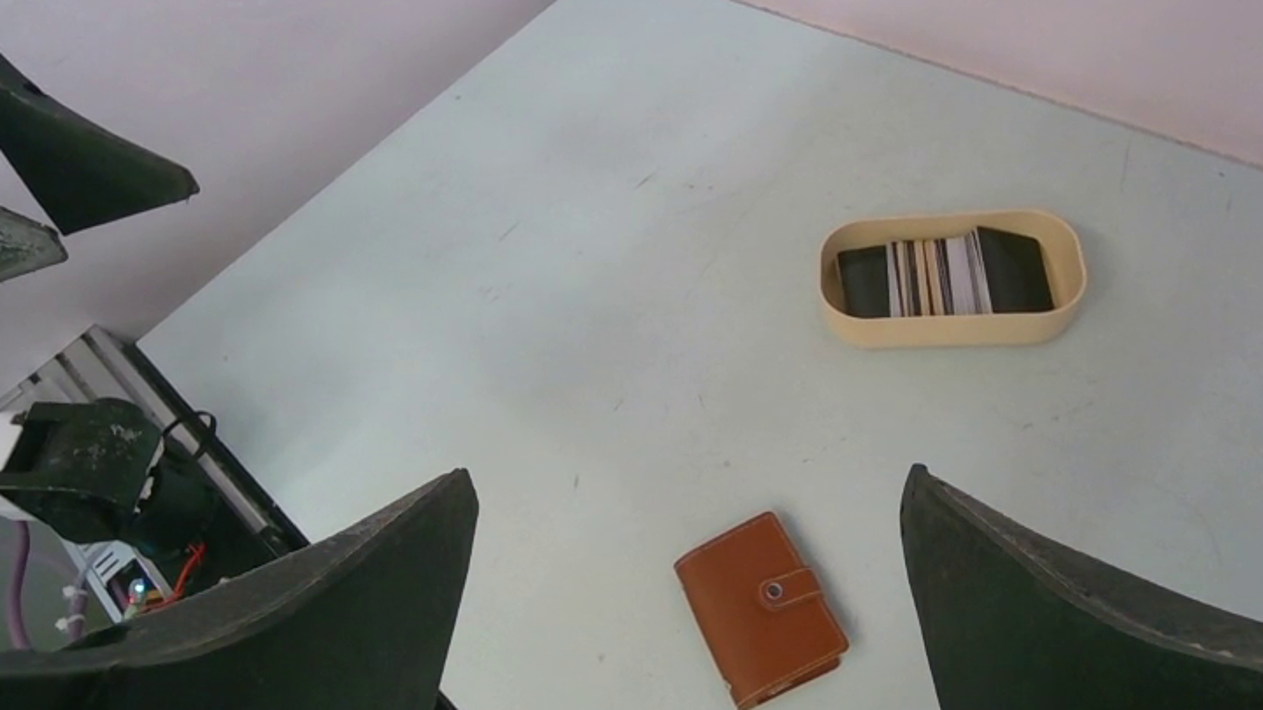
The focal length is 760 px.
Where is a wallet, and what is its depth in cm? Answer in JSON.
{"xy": [772, 633], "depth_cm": 46.9}
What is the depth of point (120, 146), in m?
0.357
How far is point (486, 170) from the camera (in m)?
0.787
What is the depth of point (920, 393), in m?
0.555
